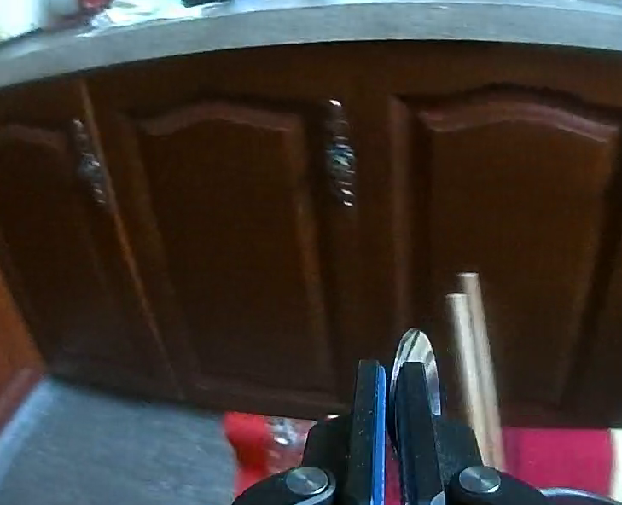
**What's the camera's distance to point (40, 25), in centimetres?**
100.4cm.

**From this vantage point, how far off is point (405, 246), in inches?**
28.1in.

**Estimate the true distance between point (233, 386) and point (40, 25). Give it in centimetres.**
89.9cm.

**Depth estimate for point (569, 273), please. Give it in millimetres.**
667mm.

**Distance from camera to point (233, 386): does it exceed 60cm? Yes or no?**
Yes.

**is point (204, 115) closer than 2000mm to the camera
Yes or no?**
Yes.

